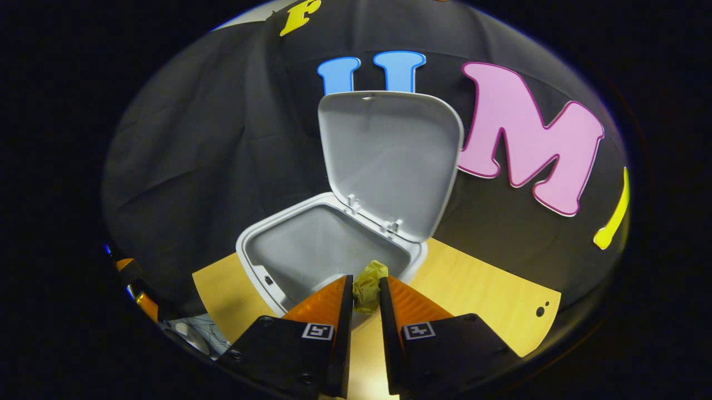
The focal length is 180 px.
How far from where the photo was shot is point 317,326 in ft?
0.207

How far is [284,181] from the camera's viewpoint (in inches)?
26.40

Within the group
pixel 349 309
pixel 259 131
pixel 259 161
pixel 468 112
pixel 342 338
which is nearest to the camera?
pixel 342 338

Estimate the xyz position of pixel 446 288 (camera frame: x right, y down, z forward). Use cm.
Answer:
(25.7, 27.4, 42.0)

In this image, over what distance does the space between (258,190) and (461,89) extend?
0.818 metres

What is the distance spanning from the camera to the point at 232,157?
1.895 feet

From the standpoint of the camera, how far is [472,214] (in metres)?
0.391

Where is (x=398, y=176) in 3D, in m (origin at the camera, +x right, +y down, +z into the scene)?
(0.048, -0.038, 0.205)

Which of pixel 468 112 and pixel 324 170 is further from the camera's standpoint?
pixel 324 170

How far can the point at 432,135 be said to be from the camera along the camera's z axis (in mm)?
146

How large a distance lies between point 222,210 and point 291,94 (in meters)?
0.606

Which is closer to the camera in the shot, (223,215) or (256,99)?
(256,99)

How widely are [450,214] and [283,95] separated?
66.1 cm

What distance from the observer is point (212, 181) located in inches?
21.51

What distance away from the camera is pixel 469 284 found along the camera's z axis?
415mm

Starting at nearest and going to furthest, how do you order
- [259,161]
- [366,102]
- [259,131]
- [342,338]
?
[342,338] → [366,102] → [259,131] → [259,161]

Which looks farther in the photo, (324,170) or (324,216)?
(324,170)

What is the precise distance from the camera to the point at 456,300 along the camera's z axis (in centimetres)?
37.7

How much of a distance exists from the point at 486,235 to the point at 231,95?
98.3cm

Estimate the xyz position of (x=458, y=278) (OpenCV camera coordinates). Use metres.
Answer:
(0.310, 0.254, 0.442)

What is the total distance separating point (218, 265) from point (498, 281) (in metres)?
1.047

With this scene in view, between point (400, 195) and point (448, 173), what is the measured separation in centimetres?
7.5

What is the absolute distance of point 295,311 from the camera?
82 mm
